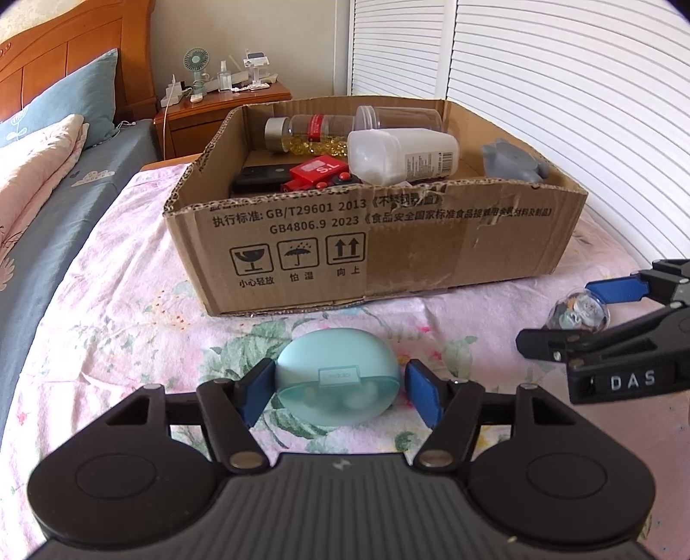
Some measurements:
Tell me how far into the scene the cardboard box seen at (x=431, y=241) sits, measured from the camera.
166mm

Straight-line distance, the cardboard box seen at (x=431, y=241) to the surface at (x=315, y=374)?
92mm

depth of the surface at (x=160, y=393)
82mm

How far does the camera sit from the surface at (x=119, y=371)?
155mm

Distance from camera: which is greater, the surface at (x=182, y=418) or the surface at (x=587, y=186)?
the surface at (x=587, y=186)

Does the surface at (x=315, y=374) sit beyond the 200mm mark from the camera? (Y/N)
N

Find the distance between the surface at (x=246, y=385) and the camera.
107mm

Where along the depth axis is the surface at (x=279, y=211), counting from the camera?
140mm

